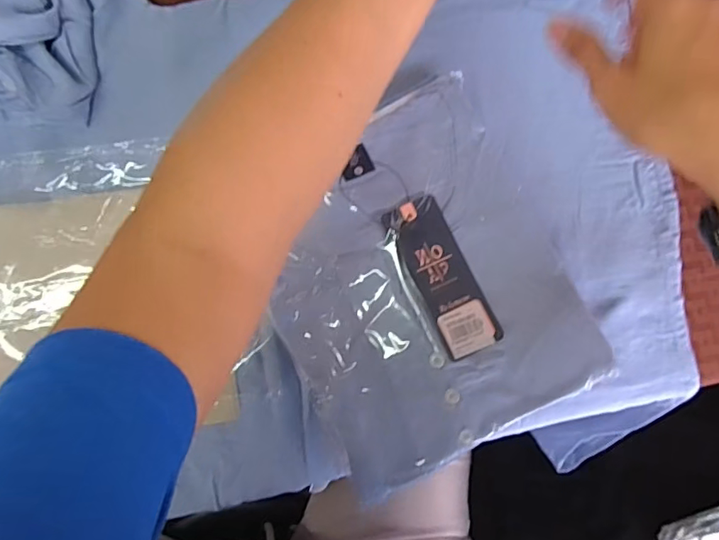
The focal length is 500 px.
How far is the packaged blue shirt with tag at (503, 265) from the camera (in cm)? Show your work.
Endpoints: (384, 106), (545, 407)
Actual size ≈ 25.6 cm
Size in the image = sqrt((545 - 384)^2 + (407 - 106)^2) = 341 px
Distance from the camera = focal length * actual size / size in the image = 500 * 25.6 / 341 = 37.5 cm
